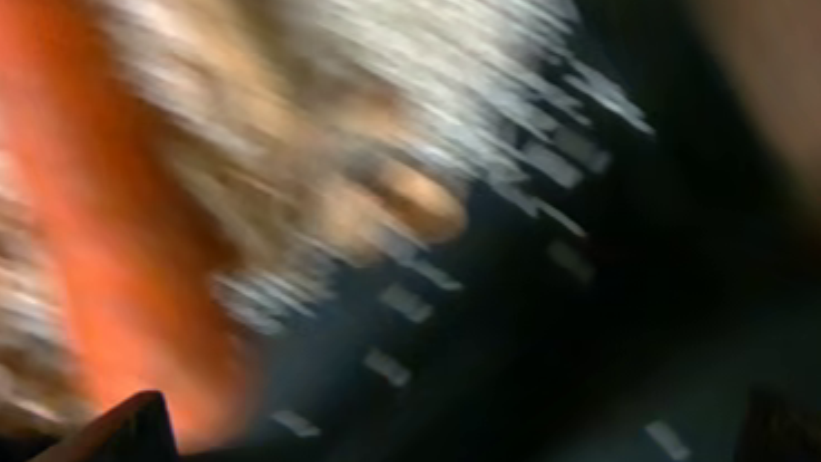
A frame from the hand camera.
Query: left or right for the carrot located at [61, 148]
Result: Left.
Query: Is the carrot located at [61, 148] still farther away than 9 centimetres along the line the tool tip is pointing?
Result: No.
